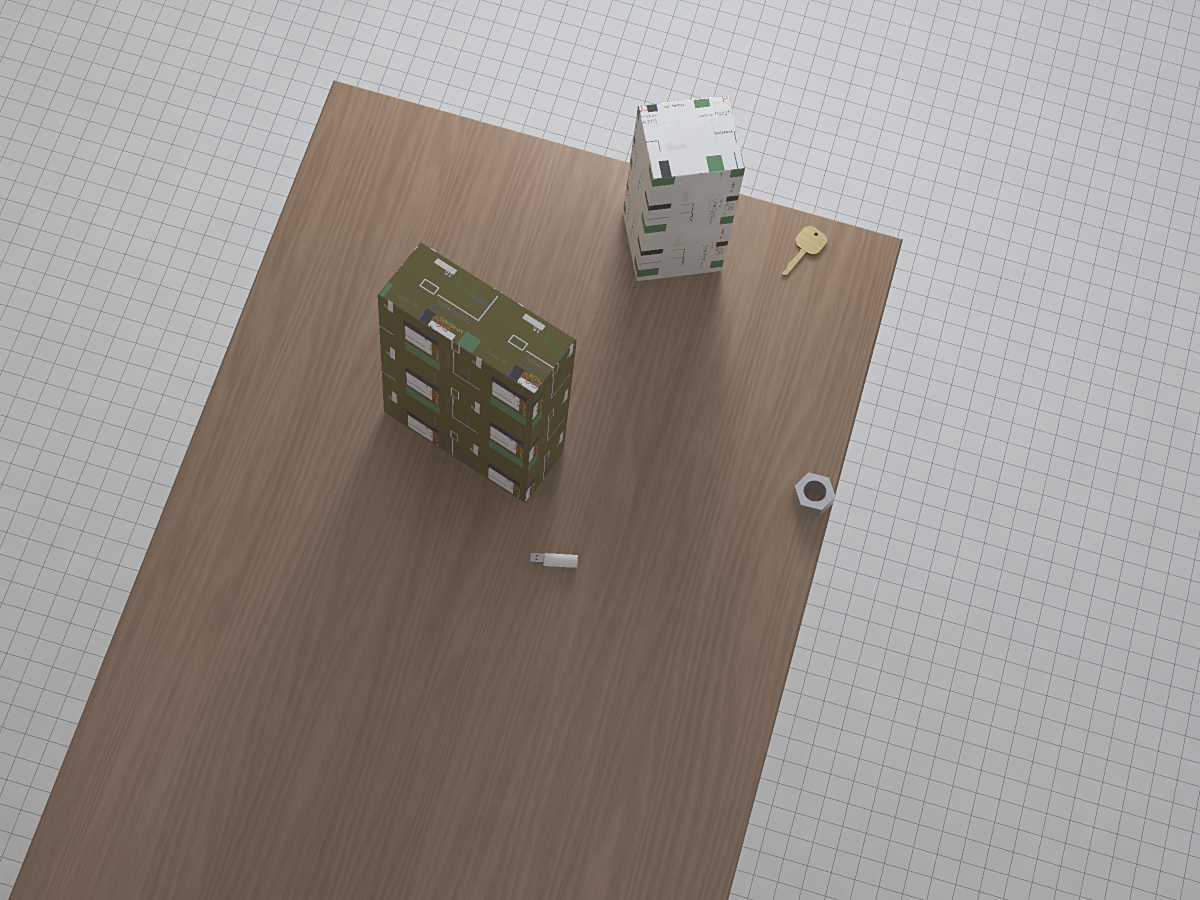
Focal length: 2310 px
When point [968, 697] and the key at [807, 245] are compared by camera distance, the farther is point [968, 697].
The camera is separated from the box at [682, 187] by 1.98 m.
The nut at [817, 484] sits 2.05 m from the camera.
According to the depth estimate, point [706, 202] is 2.01 m from the camera.
